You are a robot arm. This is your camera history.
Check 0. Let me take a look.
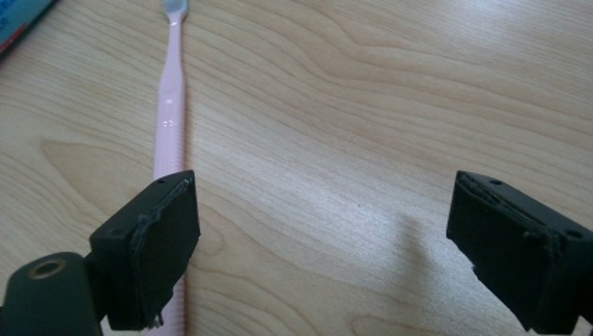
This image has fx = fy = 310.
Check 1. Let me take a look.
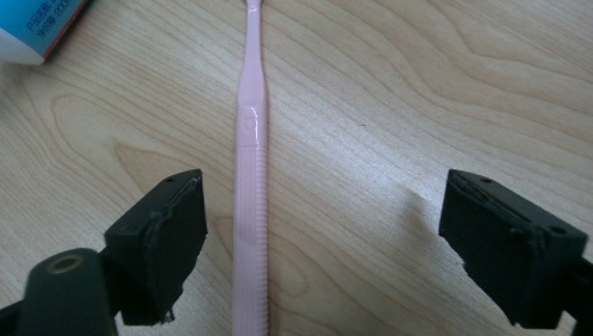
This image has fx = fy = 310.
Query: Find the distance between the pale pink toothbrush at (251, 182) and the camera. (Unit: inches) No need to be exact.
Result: 5 in
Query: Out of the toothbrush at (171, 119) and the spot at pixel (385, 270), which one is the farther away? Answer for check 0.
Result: the toothbrush at (171, 119)
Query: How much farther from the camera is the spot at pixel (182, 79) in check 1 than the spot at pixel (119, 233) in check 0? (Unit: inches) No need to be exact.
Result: 3 in
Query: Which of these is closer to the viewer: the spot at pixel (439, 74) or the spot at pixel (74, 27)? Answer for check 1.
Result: the spot at pixel (439, 74)
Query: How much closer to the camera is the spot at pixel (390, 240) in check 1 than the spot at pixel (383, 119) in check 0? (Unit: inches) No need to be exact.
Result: 1 in
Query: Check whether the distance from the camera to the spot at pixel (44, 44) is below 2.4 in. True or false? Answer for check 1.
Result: false
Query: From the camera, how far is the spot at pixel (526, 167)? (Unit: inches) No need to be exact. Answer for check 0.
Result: 5 in
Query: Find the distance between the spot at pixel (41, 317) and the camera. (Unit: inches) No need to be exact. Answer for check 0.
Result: 2 in
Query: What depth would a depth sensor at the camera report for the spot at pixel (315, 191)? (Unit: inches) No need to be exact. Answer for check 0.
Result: 5 in
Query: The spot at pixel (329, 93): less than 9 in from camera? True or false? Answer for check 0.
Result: true
